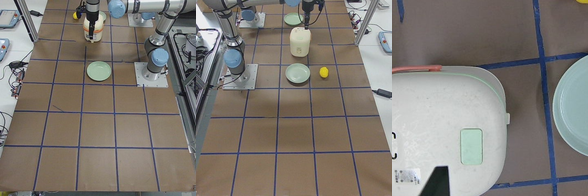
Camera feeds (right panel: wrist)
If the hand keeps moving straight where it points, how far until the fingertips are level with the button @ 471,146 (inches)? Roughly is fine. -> 6 in
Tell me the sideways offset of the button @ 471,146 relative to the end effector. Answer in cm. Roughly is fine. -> left: 5 cm
